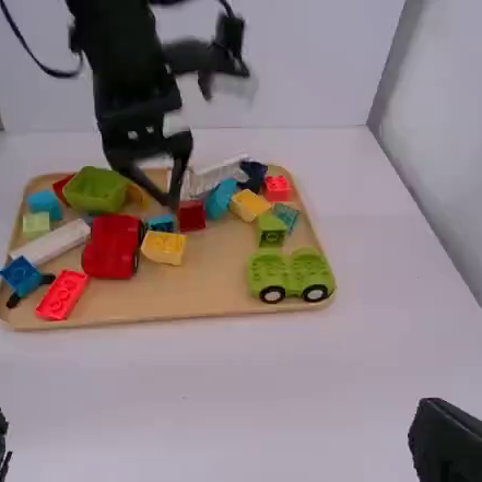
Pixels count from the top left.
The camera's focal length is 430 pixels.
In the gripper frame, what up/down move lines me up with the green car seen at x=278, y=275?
Down: 14 cm.
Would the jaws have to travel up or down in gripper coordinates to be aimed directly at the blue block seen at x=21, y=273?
Down.
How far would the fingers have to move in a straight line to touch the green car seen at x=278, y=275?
39 cm.
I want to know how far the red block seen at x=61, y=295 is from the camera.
46 cm.
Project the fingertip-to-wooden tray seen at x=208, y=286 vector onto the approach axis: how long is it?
37 cm.
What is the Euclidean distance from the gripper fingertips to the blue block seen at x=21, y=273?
42 cm.
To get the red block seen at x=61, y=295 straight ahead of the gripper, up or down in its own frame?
Down.
